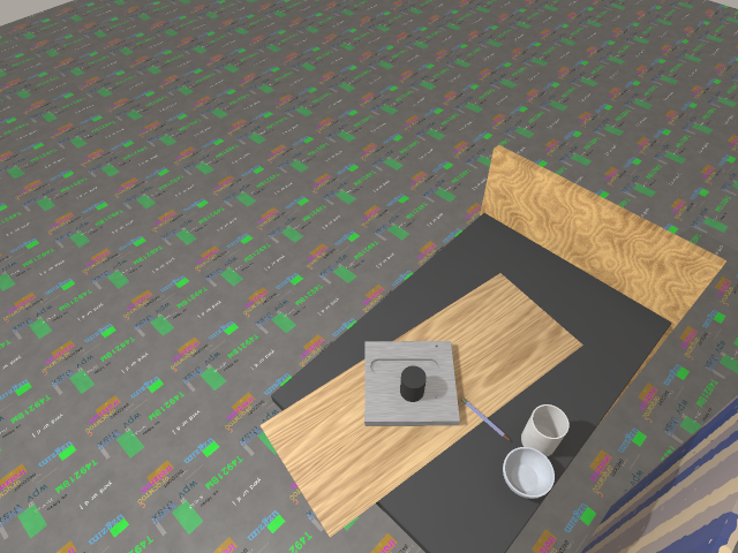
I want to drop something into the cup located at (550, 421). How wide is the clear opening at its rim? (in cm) 6
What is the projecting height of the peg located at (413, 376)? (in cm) 6
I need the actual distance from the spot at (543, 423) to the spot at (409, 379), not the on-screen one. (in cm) 27
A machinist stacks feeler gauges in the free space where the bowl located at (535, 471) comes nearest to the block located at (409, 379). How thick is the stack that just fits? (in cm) 10
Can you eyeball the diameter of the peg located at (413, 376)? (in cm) 5
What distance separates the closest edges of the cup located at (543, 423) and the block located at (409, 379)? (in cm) 12
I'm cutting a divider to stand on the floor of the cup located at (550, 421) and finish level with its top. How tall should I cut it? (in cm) 8
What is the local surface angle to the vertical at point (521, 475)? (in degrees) 90
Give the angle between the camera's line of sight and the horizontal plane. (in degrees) 51
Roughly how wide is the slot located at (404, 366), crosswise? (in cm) 4
